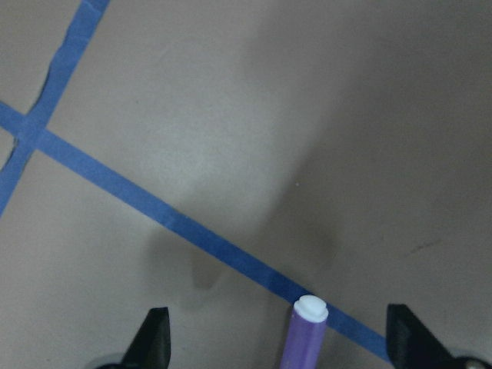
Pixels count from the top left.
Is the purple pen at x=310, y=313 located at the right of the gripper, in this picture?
yes
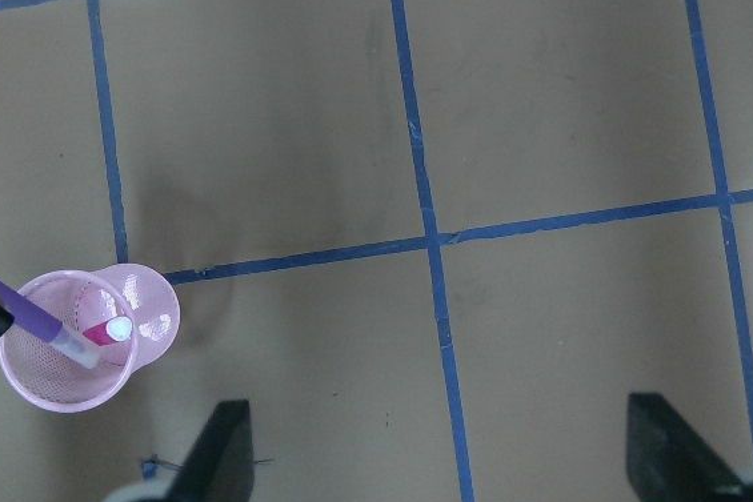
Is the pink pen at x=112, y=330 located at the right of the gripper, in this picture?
no
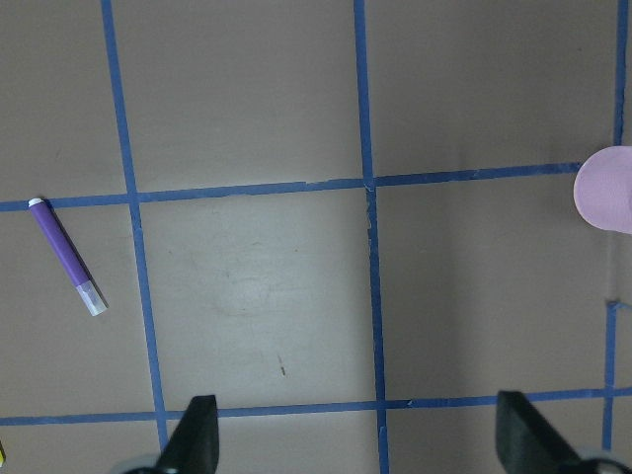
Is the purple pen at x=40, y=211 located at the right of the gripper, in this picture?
no
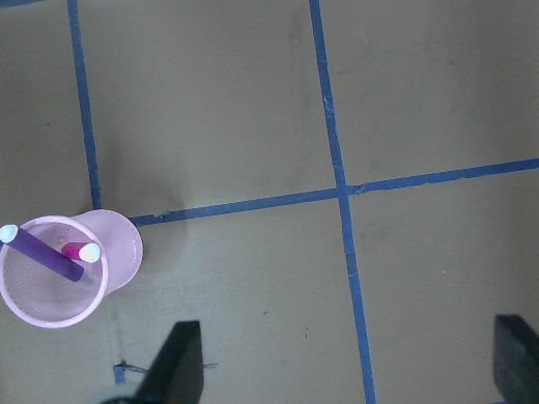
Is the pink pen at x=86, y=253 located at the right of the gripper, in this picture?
no
